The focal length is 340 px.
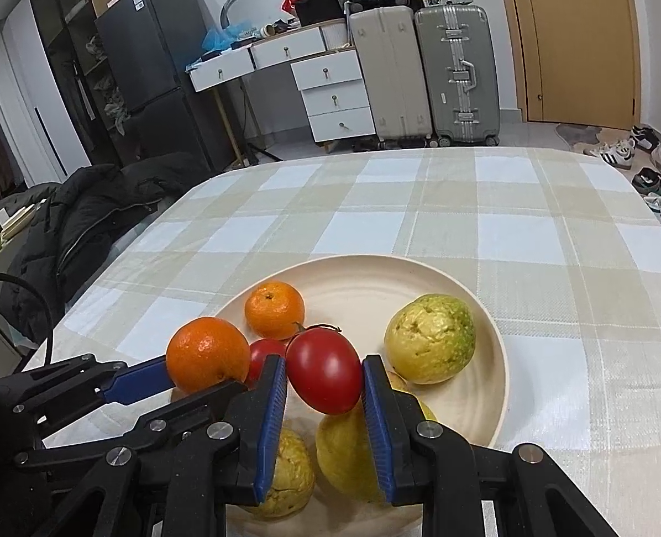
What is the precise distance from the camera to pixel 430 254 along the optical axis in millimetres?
280

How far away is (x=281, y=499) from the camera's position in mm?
120

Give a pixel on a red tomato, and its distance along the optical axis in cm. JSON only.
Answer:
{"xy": [324, 370], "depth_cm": 11.1}

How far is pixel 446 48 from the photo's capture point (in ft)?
4.899

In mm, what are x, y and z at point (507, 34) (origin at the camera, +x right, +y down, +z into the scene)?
(1365, -1813, 1879)

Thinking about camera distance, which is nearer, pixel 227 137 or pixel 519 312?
pixel 519 312

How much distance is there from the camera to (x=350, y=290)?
0.846 feet

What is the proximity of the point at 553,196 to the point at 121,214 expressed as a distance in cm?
91.3

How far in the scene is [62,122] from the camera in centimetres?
251.4

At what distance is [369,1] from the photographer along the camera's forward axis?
1.500m

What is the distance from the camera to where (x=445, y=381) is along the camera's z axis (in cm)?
18.0

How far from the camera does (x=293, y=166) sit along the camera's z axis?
0.535 metres

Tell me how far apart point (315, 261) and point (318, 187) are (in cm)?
20.4

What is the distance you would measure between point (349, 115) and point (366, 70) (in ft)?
1.038

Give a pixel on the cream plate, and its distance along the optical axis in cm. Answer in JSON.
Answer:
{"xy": [472, 399], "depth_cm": 16.4}

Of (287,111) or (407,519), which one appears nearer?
(407,519)

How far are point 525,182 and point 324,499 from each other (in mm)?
371

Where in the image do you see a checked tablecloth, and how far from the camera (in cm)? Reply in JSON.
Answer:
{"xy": [528, 233], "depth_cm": 27.0}

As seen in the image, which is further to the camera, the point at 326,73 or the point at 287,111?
the point at 287,111

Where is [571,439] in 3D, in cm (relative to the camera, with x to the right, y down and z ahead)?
(13.0, 8.9, 13.0)
